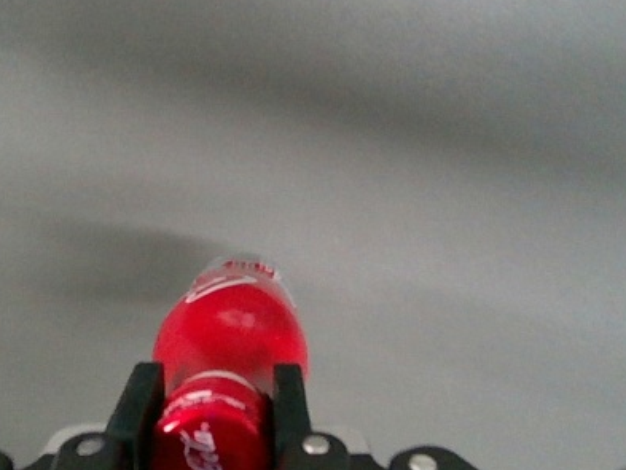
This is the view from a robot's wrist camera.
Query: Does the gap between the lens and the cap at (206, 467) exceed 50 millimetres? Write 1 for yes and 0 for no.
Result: 1
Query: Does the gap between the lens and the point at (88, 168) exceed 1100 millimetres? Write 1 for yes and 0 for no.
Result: 0
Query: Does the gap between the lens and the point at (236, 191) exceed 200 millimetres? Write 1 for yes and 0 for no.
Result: 1
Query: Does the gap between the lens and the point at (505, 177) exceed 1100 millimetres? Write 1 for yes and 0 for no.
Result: 0
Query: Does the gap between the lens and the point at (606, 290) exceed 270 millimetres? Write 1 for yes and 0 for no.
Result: 1
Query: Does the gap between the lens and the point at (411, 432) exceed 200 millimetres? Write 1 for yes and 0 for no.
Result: 1
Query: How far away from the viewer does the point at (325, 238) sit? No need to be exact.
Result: 457 millimetres
